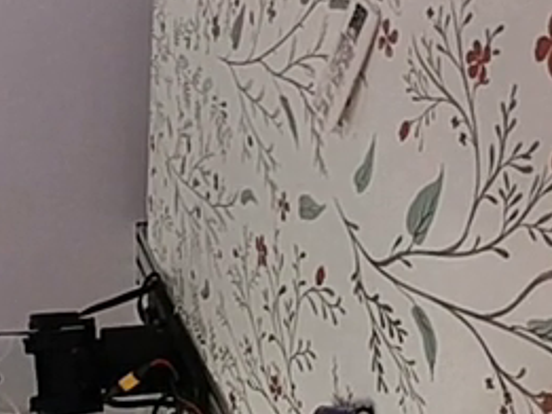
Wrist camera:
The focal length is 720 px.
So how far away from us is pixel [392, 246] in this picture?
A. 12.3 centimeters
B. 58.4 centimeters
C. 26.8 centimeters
C
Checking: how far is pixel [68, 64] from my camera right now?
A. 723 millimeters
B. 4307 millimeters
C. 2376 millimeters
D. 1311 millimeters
A
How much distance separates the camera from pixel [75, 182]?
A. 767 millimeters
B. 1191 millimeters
A
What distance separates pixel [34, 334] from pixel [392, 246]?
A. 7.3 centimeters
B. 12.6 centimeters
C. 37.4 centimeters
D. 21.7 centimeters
C
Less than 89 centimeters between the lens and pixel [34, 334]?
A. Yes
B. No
A
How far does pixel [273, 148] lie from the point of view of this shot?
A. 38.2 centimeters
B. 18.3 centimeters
A
